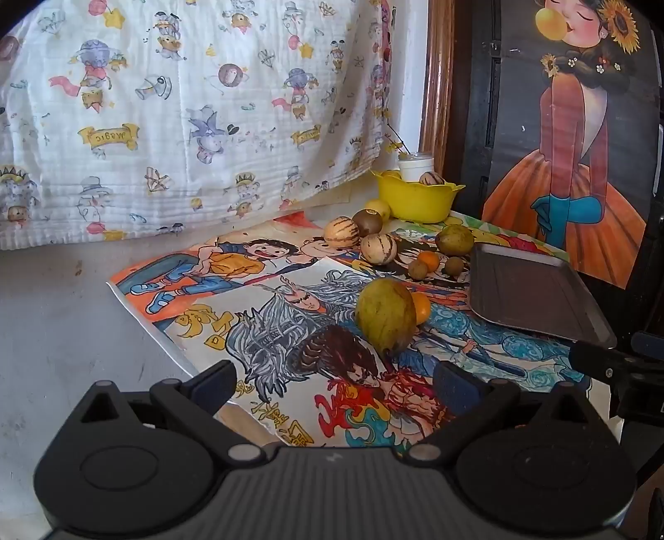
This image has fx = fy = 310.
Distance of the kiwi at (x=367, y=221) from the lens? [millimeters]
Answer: approximately 517 millimeters
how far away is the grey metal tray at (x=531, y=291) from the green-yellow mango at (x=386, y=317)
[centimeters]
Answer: approximately 29.0 centimeters
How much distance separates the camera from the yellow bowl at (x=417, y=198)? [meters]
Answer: approximately 0.607 meters
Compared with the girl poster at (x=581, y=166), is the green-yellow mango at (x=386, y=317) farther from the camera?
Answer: no
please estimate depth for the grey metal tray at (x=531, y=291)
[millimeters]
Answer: approximately 386 millimeters
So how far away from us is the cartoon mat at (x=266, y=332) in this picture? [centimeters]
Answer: approximately 24.9 centimeters
